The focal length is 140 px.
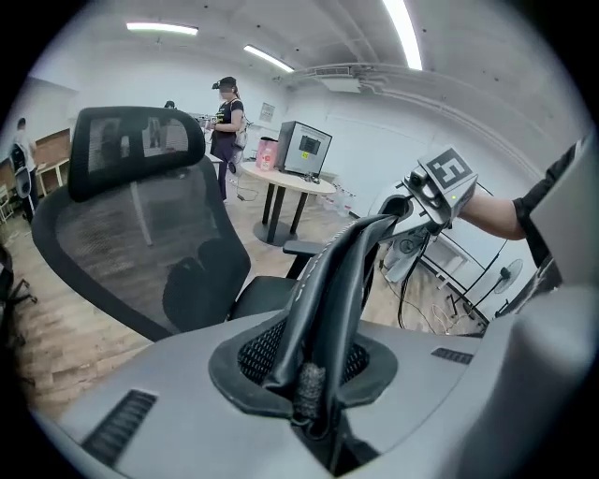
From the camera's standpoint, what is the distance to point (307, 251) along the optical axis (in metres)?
0.600

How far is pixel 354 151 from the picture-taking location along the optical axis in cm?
291.5

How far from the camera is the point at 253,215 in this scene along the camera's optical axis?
1.984 m

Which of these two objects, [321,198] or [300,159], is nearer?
[300,159]

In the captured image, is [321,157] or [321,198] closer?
[321,157]

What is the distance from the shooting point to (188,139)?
10.95 inches

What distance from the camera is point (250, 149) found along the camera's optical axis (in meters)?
3.945

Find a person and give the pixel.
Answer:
(228, 116)

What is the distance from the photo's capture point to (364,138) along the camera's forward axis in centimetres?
268.7

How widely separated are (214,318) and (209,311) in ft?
0.142

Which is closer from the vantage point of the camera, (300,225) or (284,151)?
(284,151)

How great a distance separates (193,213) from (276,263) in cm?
109.5

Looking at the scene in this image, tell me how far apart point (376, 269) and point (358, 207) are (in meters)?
1.837

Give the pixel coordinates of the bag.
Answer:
[337, 281]

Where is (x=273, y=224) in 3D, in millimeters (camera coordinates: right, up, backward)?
(-287, 157, -1469)

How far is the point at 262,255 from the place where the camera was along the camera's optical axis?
1412mm

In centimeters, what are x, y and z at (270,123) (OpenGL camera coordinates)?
(-98.9, 379.7, -384.6)

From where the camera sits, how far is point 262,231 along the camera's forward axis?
5.586 feet

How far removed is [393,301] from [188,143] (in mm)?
2018
